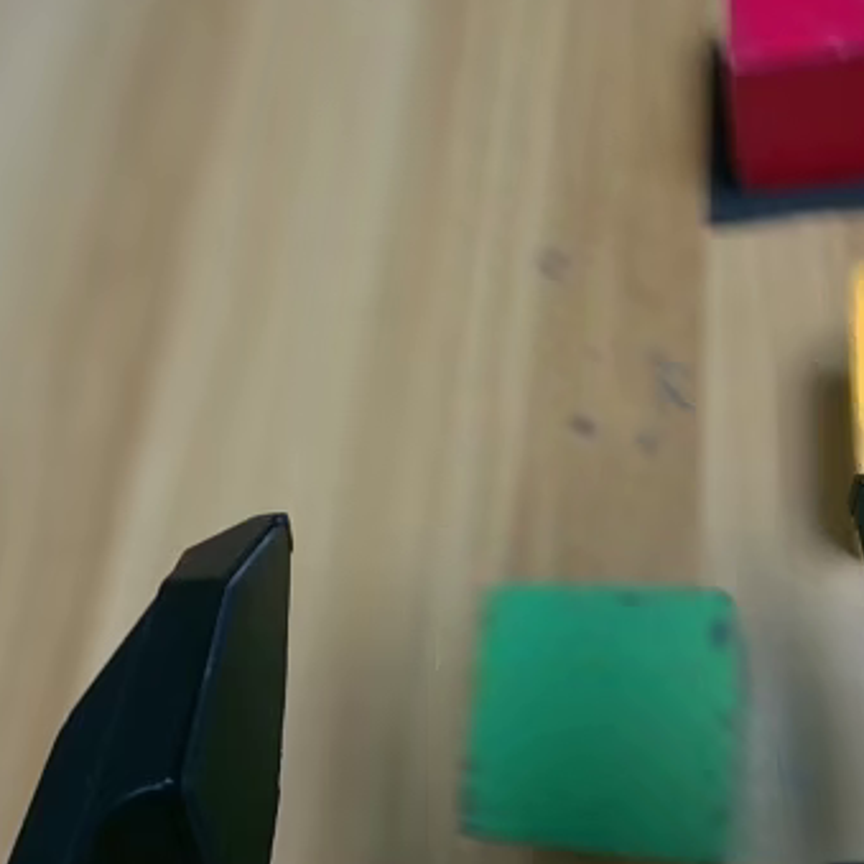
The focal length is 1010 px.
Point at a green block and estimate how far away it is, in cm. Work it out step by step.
Location: (610, 720)
Endpoints: (470, 706), (747, 731)
Size in the image = √((747 - 470)² + (731 - 706)²) = 278 px
True size ≈ 4.2 cm
Depth = focal length × true size / size in the image = 1010 × 4.2 / 278 = 15.3 cm
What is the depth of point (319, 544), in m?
0.224
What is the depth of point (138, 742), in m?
0.078
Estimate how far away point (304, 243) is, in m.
0.259
